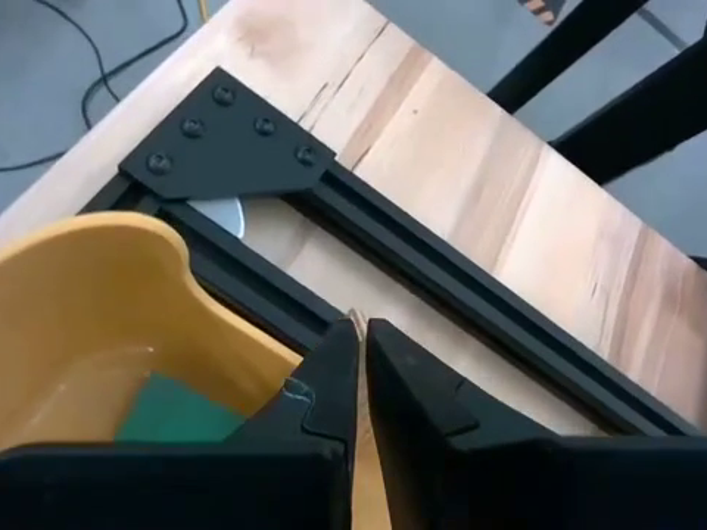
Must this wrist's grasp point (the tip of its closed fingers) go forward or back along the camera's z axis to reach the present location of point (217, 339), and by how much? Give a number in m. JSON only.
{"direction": "forward", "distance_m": 0.038}

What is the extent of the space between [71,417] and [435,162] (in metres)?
0.20

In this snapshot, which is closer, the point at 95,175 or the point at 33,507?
the point at 33,507

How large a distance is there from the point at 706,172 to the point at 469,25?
3.541 feet

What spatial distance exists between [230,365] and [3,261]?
0.07 meters

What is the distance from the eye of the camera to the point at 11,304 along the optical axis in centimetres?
10.7

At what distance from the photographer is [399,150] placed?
0.807 ft

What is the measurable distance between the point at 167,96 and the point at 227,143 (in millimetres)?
46

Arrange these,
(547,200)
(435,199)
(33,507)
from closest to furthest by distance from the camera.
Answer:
(33,507)
(435,199)
(547,200)

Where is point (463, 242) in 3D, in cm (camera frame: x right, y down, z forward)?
(5.4, -1.1, 24.3)

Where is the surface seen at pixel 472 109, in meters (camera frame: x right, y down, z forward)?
(0.066, -0.088, 0.273)

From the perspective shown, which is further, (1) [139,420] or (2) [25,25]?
(2) [25,25]

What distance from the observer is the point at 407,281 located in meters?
0.22

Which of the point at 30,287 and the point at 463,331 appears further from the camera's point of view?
the point at 463,331

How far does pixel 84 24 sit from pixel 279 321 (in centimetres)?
124.4

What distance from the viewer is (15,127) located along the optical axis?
3.140ft

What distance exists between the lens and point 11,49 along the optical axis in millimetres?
1005

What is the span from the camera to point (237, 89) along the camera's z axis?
0.646 feet

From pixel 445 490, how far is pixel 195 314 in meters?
0.10

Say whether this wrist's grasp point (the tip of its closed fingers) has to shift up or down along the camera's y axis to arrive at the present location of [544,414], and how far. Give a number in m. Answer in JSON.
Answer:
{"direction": "down", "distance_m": 0.051}

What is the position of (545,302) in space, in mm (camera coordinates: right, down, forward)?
(96, 19, 244)

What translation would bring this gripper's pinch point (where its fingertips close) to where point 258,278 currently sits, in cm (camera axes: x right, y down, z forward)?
(-4.0, -1.3, 6.9)

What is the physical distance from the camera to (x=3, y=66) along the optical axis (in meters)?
0.98

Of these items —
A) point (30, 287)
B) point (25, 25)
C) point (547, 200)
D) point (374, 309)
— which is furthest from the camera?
point (25, 25)

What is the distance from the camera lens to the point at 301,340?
174 mm

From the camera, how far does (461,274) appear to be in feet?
0.71

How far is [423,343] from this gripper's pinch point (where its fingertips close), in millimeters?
113
